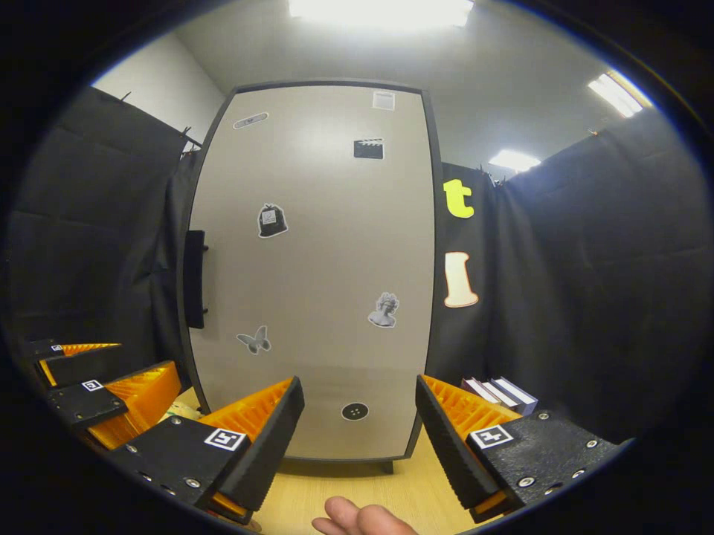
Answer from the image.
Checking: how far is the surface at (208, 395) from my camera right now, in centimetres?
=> 27.6 centimetres
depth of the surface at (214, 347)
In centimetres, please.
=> 28.4 centimetres
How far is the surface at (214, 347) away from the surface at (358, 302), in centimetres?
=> 22.7 centimetres
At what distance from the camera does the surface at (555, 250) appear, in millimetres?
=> 625 millimetres
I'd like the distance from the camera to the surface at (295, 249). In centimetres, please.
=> 30.7 centimetres
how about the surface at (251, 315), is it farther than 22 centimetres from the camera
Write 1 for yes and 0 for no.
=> 1
